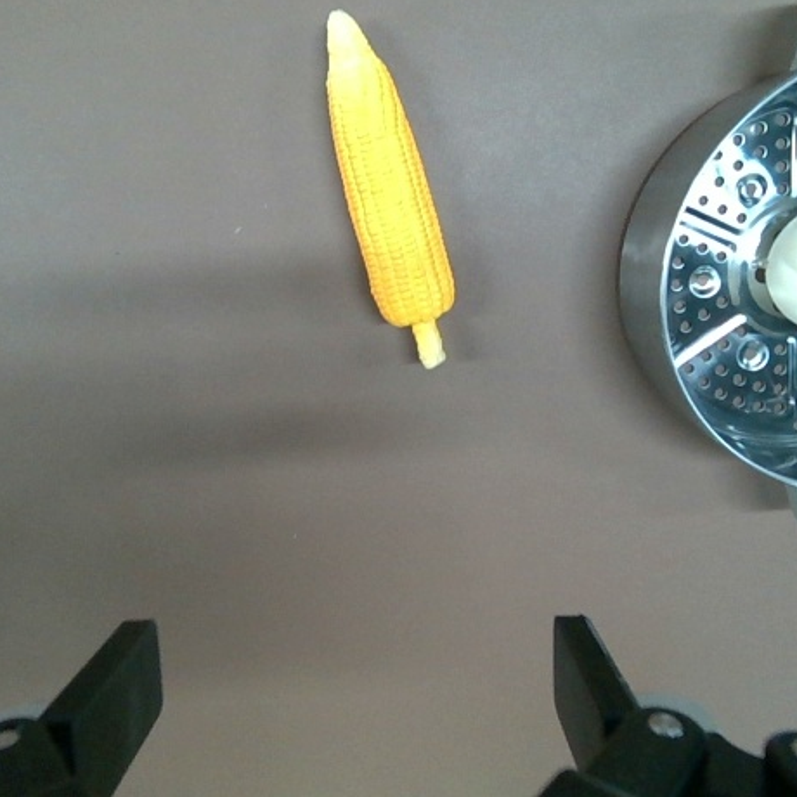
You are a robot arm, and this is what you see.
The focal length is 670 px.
the corn overall length (centimeters): 21
the corn breadth (centimeters): 5
